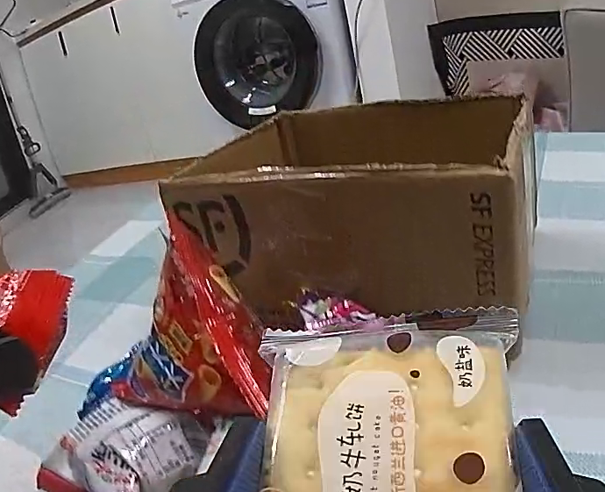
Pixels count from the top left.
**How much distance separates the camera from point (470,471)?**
About 88mm.

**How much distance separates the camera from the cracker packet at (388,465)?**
About 92mm.

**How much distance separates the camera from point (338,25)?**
About 1572mm.

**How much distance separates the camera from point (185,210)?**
About 299mm.

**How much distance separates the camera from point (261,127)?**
About 397mm.

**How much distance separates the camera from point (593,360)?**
About 238mm.

